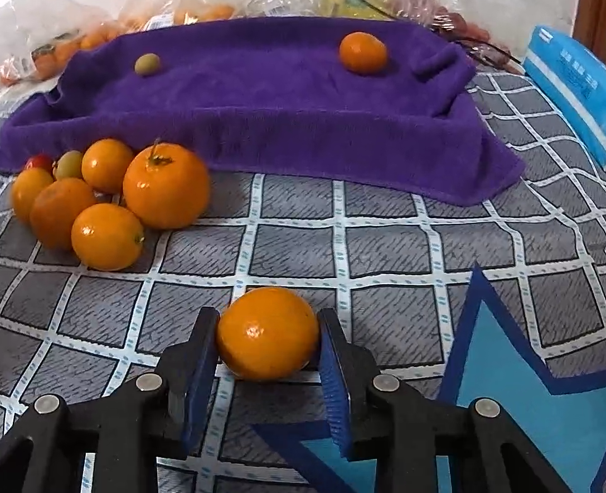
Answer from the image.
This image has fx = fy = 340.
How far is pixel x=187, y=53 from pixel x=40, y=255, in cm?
25.8cm.

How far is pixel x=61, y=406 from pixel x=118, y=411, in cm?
1.5cm.

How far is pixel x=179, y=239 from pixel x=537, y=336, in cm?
17.1cm.

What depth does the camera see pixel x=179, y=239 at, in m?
0.158m.

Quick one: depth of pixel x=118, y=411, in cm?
6.1cm.

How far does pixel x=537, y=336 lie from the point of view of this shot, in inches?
4.7in.

